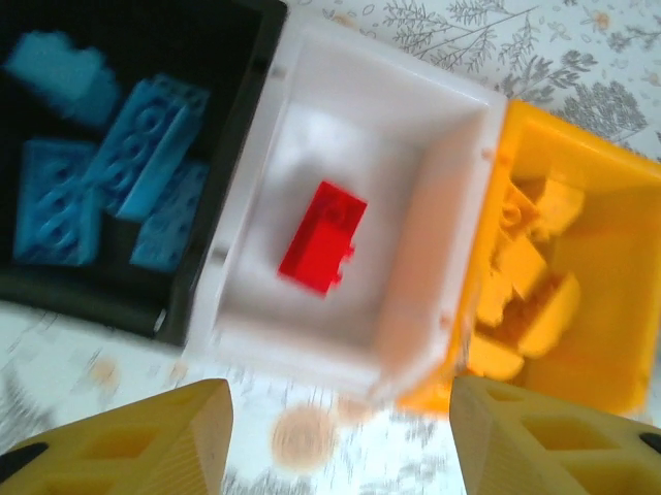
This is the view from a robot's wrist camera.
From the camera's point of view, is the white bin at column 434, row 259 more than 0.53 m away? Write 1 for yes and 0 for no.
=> 0
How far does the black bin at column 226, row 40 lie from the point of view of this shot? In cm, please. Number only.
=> 21.5
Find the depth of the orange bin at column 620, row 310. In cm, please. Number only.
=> 23.8
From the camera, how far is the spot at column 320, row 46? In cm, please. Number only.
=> 19.7
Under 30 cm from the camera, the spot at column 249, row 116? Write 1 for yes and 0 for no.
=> 1
